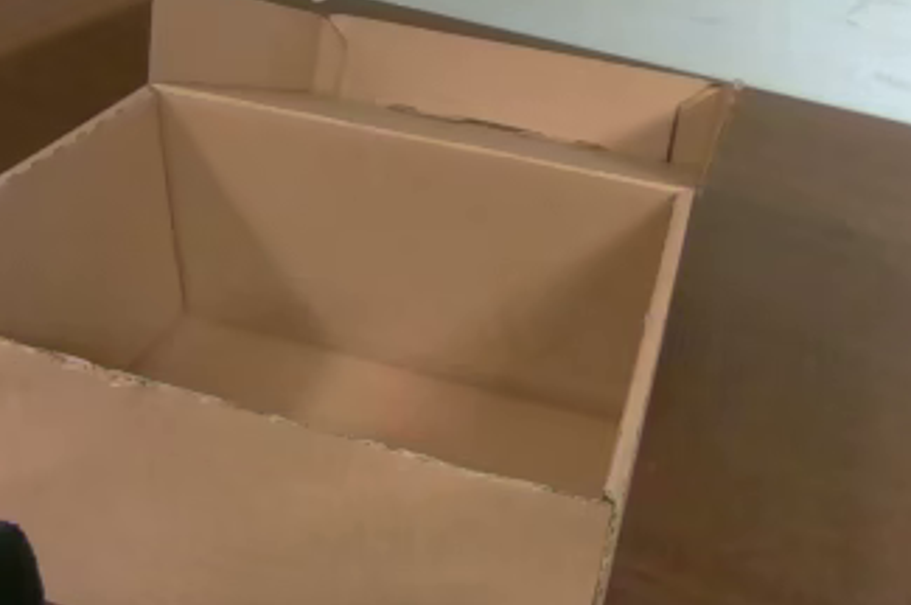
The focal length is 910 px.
(1) In gripper-forward terms, how far away is the box at (x=253, y=351) from the tips? I need it in centimetres.
Solution: Approx. 23.0 cm
(2) Quick one: lateral offset from the jaws to the box at (x=253, y=351)? I need it in centimetres.
Solution: Left by 9.3 cm
